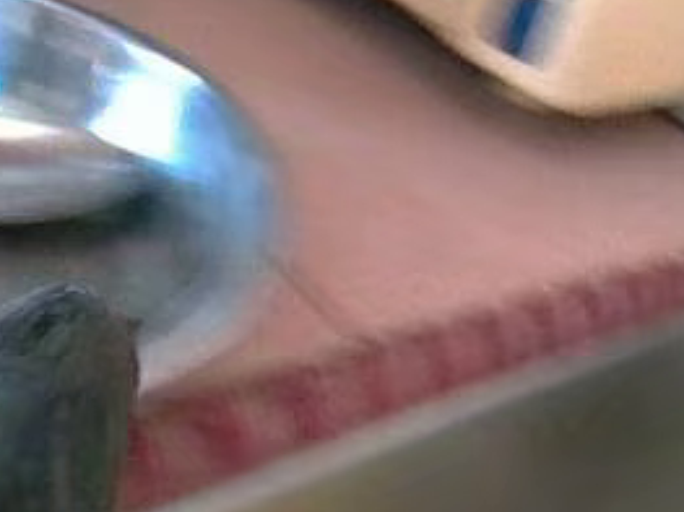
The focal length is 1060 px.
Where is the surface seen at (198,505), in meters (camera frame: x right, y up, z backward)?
(-0.027, -0.047, -0.194)

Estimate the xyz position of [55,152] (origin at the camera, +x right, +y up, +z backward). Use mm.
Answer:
(-66, 24, -240)

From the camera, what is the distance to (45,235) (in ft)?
0.751

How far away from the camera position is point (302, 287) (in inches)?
9.52

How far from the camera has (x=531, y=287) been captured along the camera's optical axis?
266 millimetres

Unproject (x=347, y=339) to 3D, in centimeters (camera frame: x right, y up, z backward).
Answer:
(0.1, -1.9, -23.1)

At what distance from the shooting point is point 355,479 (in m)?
0.224

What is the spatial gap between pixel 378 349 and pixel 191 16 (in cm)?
16.4

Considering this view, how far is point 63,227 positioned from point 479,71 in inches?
7.35

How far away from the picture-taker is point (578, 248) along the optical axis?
11.38 inches

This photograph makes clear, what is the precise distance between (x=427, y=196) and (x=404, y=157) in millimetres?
21

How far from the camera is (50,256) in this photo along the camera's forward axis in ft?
0.738

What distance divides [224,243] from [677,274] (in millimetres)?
151

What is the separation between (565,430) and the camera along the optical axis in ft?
0.921

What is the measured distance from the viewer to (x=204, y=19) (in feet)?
1.141

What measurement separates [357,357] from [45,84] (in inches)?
3.94

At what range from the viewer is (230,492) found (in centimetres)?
19.8
